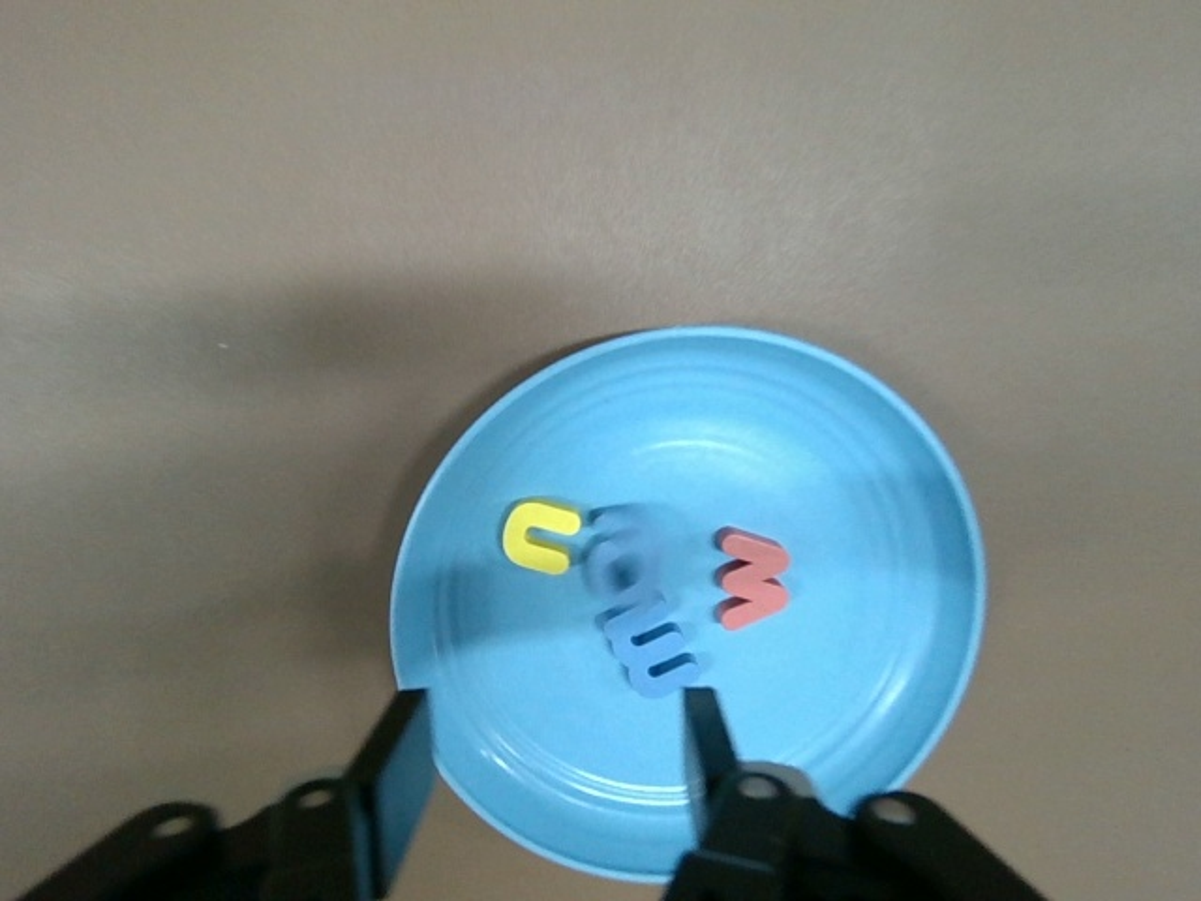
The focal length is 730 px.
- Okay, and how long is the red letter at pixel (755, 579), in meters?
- 0.032 m
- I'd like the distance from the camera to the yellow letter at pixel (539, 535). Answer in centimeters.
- 24.8 cm
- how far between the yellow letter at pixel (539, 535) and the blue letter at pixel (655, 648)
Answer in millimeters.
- 58 mm
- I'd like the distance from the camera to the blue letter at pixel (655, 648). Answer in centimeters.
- 25.6 cm
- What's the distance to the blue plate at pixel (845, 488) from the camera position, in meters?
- 0.251 m
